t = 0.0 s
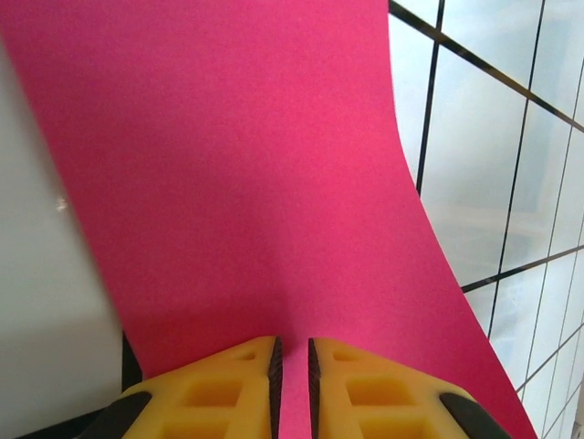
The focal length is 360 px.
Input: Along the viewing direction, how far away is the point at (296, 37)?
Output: Approximately 8.5 cm.
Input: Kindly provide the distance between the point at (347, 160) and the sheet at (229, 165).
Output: My estimate is 3.8 cm.
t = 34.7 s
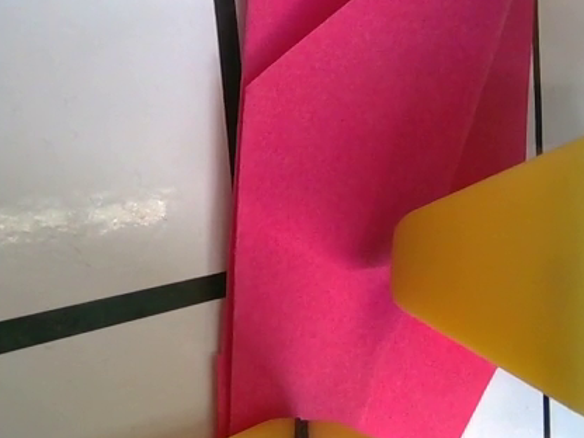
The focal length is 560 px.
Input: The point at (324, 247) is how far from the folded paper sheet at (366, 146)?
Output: Close to 2.1 cm.
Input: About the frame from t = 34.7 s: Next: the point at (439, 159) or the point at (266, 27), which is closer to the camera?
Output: The point at (266, 27) is closer to the camera.
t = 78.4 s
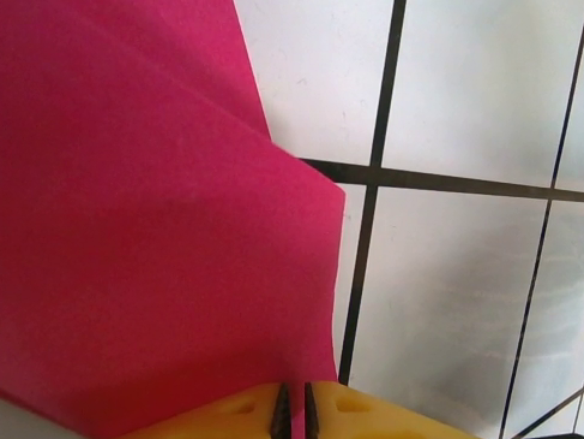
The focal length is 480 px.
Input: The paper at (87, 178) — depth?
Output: It's 5.9 cm away.
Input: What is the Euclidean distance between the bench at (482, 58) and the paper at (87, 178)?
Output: My estimate is 10.3 cm.
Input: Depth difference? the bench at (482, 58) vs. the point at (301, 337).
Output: That's about 2.9 cm.
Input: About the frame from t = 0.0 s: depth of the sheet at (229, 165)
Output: Estimated at 7.9 cm.
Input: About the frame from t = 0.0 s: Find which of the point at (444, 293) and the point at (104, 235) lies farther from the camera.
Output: Probably the point at (444, 293).
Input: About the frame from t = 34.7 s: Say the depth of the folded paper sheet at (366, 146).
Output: 10.2 cm from the camera.
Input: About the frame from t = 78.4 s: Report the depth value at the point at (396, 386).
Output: I'd say 12.3 cm.
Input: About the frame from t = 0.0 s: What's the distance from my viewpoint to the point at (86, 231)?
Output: The depth is 6.2 cm.
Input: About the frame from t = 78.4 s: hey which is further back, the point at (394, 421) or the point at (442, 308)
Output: The point at (442, 308) lies farther out.
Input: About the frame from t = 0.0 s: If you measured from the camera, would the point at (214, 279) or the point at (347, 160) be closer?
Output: The point at (214, 279) sits closer.
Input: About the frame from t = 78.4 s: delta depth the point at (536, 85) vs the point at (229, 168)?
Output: Something like 7.2 cm.
